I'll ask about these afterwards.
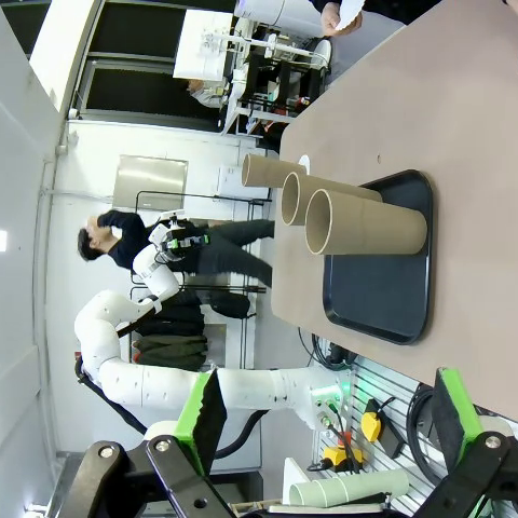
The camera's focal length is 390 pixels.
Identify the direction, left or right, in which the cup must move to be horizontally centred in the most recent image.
left
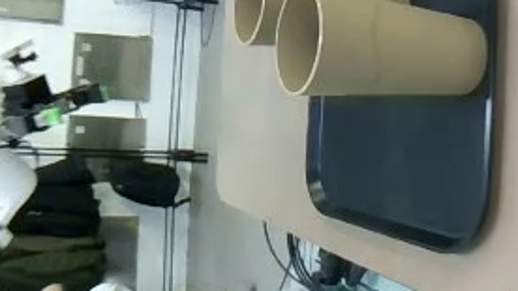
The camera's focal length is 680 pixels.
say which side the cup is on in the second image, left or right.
right
